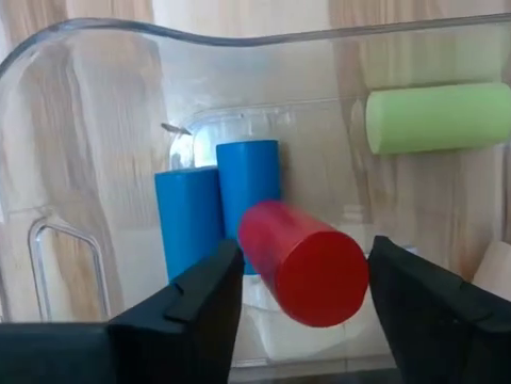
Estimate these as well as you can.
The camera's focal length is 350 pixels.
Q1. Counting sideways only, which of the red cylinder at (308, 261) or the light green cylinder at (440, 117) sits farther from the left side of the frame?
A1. the light green cylinder

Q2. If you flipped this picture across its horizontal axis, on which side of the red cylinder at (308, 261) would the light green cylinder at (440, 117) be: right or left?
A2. right

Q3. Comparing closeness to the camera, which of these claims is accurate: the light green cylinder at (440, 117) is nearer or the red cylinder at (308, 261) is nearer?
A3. the red cylinder is nearer

